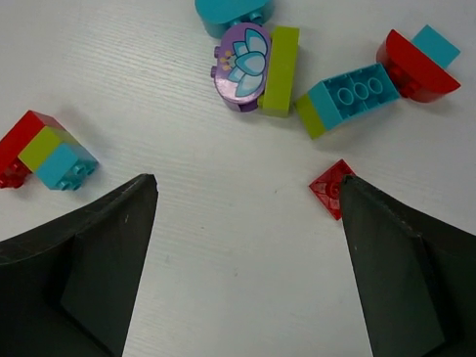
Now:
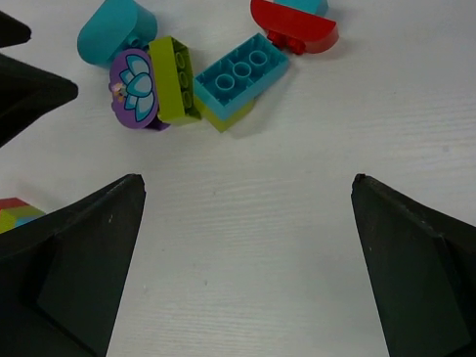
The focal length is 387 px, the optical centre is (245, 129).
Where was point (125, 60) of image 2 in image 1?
[244, 32]
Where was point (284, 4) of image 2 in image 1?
[420, 48]
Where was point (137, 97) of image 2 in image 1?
[244, 72]
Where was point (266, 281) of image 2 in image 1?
[298, 292]
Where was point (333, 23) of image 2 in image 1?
[458, 85]
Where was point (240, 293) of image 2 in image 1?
[268, 296]
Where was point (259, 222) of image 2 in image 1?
[311, 235]
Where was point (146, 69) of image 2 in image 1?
[263, 50]
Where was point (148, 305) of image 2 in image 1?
[165, 277]
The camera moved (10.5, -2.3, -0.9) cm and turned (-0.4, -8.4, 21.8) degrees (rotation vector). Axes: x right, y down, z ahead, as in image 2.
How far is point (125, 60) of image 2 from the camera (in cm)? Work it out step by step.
In image 1: (244, 32)
Lens distortion: small
With the camera's turn undone = (244, 32) rotated by (0.4, 8.4, -21.8) degrees = (263, 26)
Disparity in x = 263 - 125 = 138 px
Pixels from centre = 263 - 245 = 18 px
Depth = (focal length * move right - pixels from centre * move ahead) / disparity = (387 * 10.5 - 18 * (-0.9)) / 138 = (4063.5 - (-16.2)) / 138 = 4079.7 / 138 = 29.6 cm
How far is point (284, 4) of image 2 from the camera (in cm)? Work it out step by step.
In image 1: (420, 48)
Lens distortion: small
With the camera's turn undone = (420, 48) rotated by (0.4, 8.4, -21.8) degrees = (445, -36)
Disparity in x = 445 - 284 = 161 px
Pixels from centre = 445 - 245 = 200 px
Depth = (focal length * move right - pixels from centre * move ahead) / disparity = (387 * 10.5 - 200 * (-0.9)) / 161 = (4063.5 - (-180)) / 161 = 4243.5 / 161 = 26.4 cm
